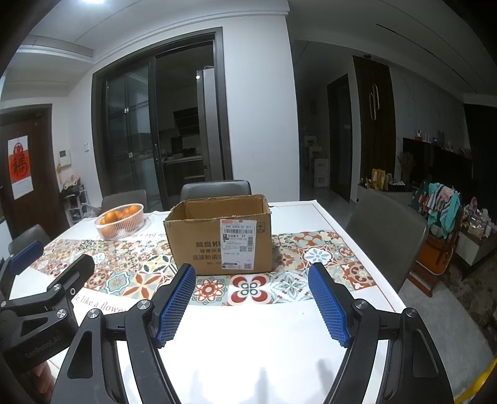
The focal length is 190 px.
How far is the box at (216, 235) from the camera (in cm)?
41.1
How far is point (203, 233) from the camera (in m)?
0.388
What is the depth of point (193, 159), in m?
3.400
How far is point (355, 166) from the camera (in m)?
2.454
